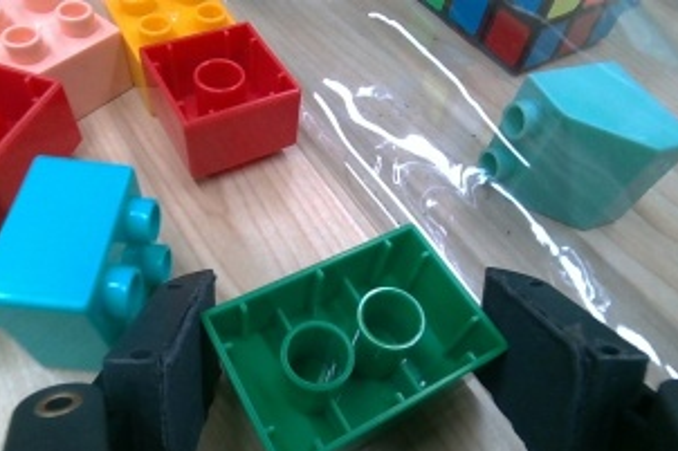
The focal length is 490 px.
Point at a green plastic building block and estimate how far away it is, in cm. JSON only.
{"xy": [600, 140], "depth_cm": 11.5}
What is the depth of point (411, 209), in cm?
13.5
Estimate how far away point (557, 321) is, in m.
0.072
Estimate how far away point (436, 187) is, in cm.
14.0
